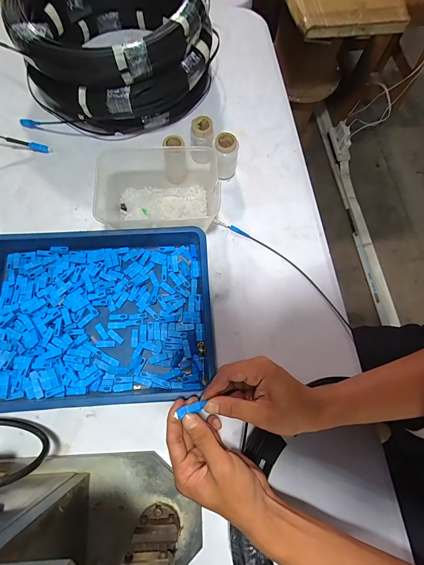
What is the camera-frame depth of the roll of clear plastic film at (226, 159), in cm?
44.3
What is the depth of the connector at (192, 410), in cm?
29.1
